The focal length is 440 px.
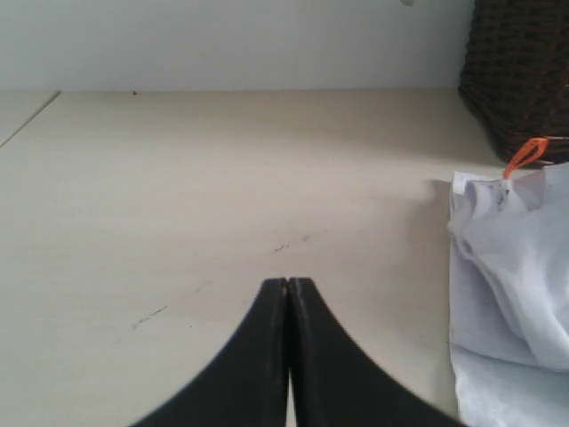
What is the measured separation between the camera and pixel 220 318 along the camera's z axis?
32.5cm

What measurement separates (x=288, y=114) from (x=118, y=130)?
0.23 m

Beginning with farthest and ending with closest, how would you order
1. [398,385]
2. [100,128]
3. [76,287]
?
[100,128] > [76,287] > [398,385]

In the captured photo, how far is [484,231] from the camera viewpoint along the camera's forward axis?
1.148ft

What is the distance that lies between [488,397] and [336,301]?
11.5cm

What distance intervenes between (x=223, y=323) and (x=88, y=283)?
122mm

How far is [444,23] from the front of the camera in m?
0.61

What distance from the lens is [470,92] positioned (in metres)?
0.59

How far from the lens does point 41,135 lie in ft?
1.88

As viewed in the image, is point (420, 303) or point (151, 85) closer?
point (420, 303)

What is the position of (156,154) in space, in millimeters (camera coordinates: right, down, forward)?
(-151, -47, 526)

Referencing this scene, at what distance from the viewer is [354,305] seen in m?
0.33

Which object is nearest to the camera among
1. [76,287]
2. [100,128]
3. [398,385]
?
[398,385]

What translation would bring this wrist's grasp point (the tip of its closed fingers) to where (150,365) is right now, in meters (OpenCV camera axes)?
(-0.090, 0.083, 0.176)

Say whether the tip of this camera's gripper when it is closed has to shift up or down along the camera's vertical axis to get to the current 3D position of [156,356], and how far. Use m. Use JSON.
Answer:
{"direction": "down", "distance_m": 0.079}

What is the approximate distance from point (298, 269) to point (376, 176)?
0.529ft

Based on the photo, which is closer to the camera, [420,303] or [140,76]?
[420,303]

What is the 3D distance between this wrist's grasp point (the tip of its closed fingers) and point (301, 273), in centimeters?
24.2

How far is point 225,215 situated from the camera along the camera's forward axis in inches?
16.76

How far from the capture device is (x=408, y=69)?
65.1cm

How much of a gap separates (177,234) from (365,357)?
344 millimetres

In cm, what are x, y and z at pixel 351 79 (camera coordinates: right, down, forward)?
(10.4, -17.3, 66.4)

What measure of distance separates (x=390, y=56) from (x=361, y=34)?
0.181ft

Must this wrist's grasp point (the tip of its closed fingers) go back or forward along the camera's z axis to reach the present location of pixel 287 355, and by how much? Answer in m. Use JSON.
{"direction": "back", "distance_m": 0.023}

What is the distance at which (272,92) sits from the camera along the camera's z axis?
0.67m

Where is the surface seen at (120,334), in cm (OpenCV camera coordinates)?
(-11.6, 10.1, 31.6)

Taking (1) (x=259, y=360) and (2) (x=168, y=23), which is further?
(2) (x=168, y=23)
